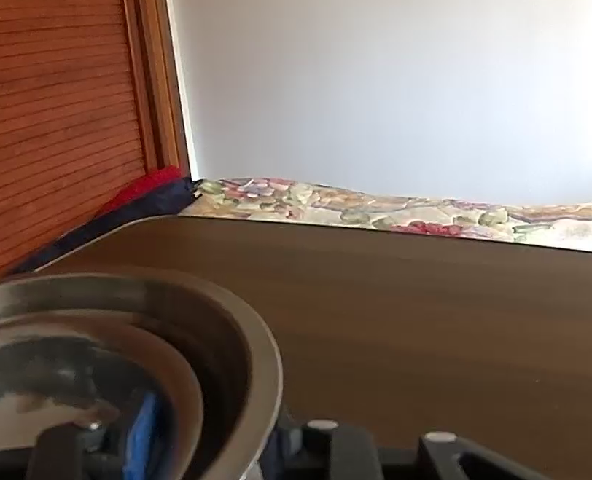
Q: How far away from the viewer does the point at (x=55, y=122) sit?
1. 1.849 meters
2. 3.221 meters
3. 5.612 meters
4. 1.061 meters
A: 4
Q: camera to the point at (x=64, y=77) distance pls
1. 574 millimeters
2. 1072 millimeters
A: 2
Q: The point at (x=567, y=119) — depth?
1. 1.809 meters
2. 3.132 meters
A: 1
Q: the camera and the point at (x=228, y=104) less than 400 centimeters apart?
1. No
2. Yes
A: 2
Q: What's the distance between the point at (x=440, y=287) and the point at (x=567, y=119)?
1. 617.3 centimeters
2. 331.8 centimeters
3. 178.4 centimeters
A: 3
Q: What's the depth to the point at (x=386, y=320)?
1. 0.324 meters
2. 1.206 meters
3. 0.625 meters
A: 1
